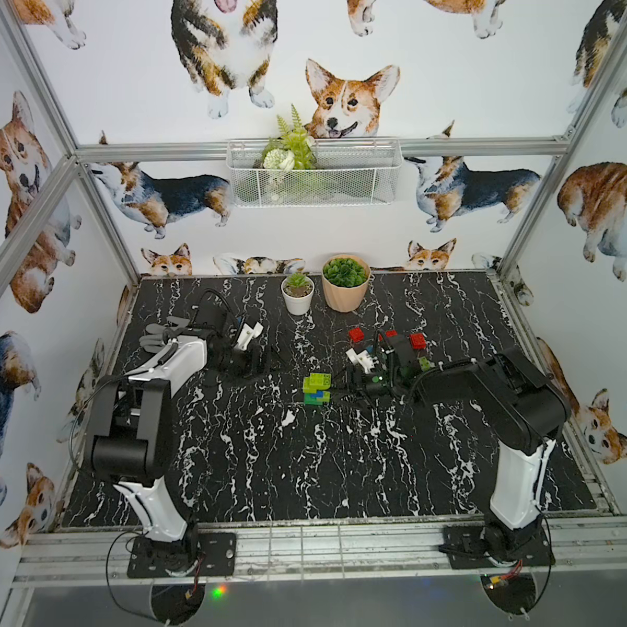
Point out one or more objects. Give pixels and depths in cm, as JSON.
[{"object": "large beige plant pot", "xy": [345, 278], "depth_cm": 107.1}, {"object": "small white plant pot", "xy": [298, 290], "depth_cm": 109.9}, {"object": "grey work glove", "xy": [152, 340], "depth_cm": 107.9}]
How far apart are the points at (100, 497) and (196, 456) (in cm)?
20.6
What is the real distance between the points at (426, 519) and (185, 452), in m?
0.540
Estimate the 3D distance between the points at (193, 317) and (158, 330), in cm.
10.3
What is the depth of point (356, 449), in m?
0.889
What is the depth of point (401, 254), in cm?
124.5
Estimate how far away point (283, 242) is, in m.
1.210
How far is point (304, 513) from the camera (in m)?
0.803
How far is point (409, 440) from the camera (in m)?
0.904
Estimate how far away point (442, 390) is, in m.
0.690
